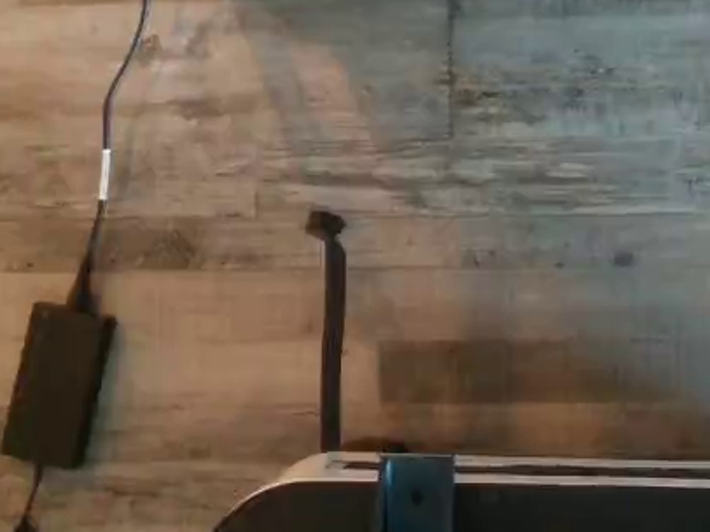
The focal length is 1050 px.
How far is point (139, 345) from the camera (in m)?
0.965
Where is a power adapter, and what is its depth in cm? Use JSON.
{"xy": [69, 340], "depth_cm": 95.4}
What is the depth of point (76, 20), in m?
0.984
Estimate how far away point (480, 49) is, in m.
0.957
